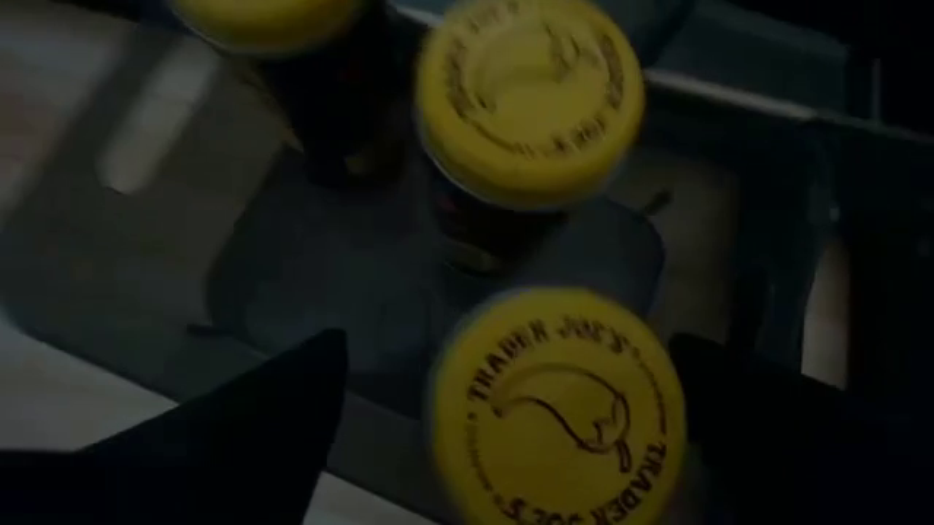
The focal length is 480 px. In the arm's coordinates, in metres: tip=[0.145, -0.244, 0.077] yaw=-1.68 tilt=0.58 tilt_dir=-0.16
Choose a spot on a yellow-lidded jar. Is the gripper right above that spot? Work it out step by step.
Yellow-lidded jar: pixel (555, 401)
Where the gripper would land: (515, 344)
Error right in the picture ≈ 0.003 m
Error up in the picture ≈ -0.012 m
Picture right, in the arm's axes = (cos(yaw), sin(yaw)) = (cos(-1.68), sin(-1.68)) = (-0.109, -0.994)
Picture up, in the arm's axes = (-sin(yaw), cos(yaw)) = (0.994, -0.109)
Move = error right × picture right + error up × picture up = 0.003 × (-0.109, -0.994) + (-0.012) × (0.994, -0.109) = (-0.012, -0.002) m
New position = tip + move = (0.145, -0.244) + (-0.012, -0.002) = (0.133, -0.246) m
Distance to move = √((-0.012)² + (-0.002)²) = 0.012 m
Lined up (within 0.02 m)? 0.012 < 0.02, so yes
